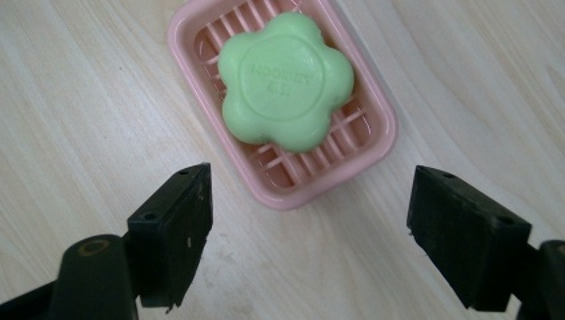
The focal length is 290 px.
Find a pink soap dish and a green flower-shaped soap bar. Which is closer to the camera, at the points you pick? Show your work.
Pink soap dish: pixel (287, 178), depth ≈ 15.9 cm
Green flower-shaped soap bar: pixel (287, 76), depth ≈ 12.8 cm
Depths: 12.8 < 15.9
Closer to the camera: green flower-shaped soap bar
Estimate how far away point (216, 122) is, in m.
0.150
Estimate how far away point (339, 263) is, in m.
0.178
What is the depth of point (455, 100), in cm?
17.3
